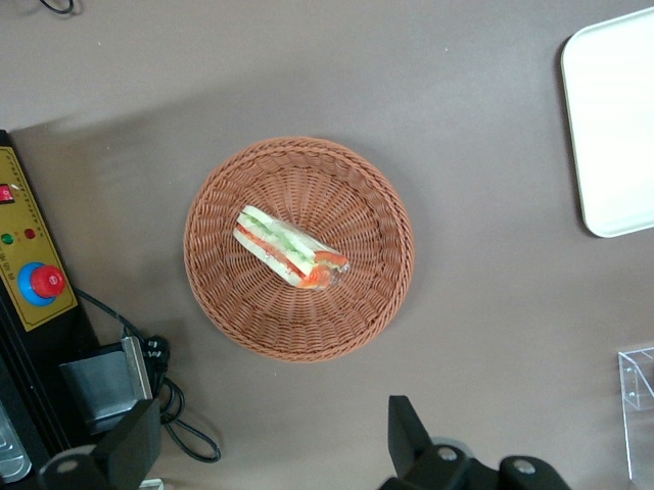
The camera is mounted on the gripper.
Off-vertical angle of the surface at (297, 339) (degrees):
49
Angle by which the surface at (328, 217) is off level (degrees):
4
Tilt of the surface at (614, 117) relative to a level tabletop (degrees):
1
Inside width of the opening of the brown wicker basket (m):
0.267
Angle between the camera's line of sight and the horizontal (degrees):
80
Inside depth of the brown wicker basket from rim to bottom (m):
0.043
